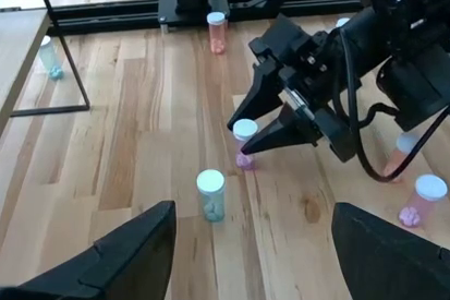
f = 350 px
The way the pink bottle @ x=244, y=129 must go, vertically in the frame, to land at the white cap @ x=430, y=187 is down.
For it to be horizontally centred in the picture, the white cap @ x=430, y=187 would have to travel to the left.
compared to the pink bottle, the white cap @ x=430, y=187 is more to the right in this shot.
